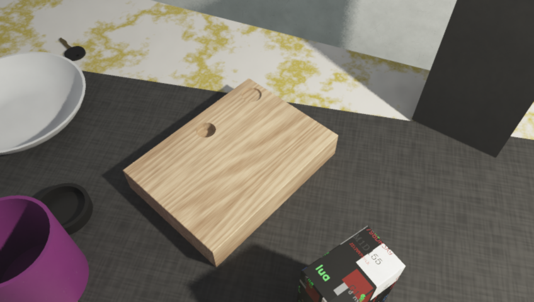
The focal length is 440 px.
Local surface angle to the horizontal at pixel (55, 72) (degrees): 42
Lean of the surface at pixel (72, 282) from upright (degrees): 0
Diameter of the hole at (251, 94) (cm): 2.3
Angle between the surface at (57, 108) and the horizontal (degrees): 0
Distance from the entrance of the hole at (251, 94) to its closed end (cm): 0.3
